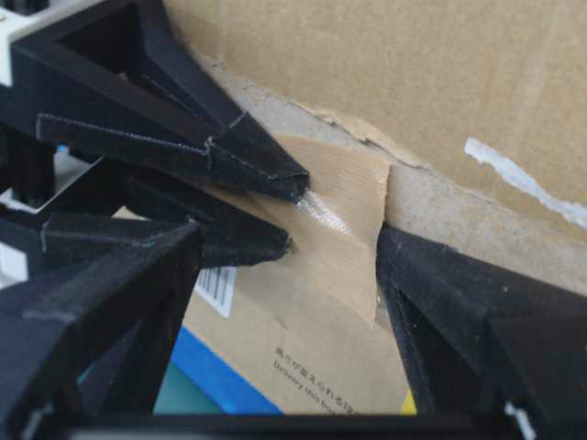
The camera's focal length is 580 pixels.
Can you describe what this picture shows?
Black gripper fingers are reaching in close to a piece of brown tape on cardboard, with printed text and a barcode nearby.
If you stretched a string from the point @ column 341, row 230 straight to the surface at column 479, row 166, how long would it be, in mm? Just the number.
40
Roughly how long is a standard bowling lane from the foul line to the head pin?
About 18 metres (60 feet)
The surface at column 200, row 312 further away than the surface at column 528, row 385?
yep
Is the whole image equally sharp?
No, the dark shapes nearest the camera along the bottom are blurry, while the middle is clearer.
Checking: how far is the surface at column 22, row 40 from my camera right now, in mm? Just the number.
119
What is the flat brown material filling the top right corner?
Cardboard
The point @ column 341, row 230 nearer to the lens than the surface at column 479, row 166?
nope
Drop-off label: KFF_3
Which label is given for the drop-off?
KFF_3
